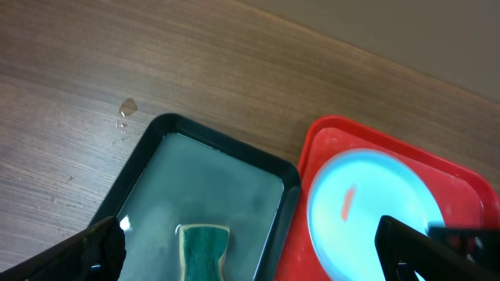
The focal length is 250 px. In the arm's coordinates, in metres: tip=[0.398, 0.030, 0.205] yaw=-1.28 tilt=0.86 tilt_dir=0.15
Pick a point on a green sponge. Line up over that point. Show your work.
Green sponge: pixel (204, 237)
Going straight down, the gripper lands at: (218, 240)
Offset right in the picture ≈ -0.014 m
Offset up in the picture ≈ 0.002 m
Picture right, in the arm's axes = (cos(yaw), sin(yaw)) = (cos(-1.28), sin(-1.28)) = (0.287, -0.958)
Picture up, in the arm's axes = (-sin(yaw), cos(yaw)) = (0.958, 0.287)
Move = offset right × picture right + offset up × picture up = -0.014 × (0.287, -0.958) + 0.002 × (0.958, 0.287) = (-0.002, 0.014) m
Goal = tip + move = (0.398, 0.030) + (-0.002, 0.014) = (0.396, 0.044) m
Distance to move = √((-0.002)² + 0.014²) = 0.014 m
Lined up already (within 0.02 m)? 0.014 < 0.02, so yes
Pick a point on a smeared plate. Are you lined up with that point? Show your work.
Smeared plate: pixel (367, 187)
Going straight down, the gripper lands at: (218, 240)
Offset right in the picture ≈ 0.201 m
Offset up in the picture ≈ 0.070 m
Picture right, in the arm's axes = (cos(yaw), sin(yaw)) = (cos(-1.28), sin(-1.28)) = (0.287, -0.958)
Picture up, in the arm's axes = (-sin(yaw), cos(yaw)) = (0.958, 0.287)
Move = offset right × picture right + offset up × picture up = 0.201 × (0.287, -0.958) + 0.070 × (0.958, 0.287) = (0.125, -0.172) m
Goal = tip + move = (0.398, 0.030) + (0.125, -0.172) = (0.523, -0.142) m
Distance to move = √(0.125² + (-0.172)²) = 0.213 m
Lined up (within 0.02 m)? 0.213 ≥ 0.02, so no
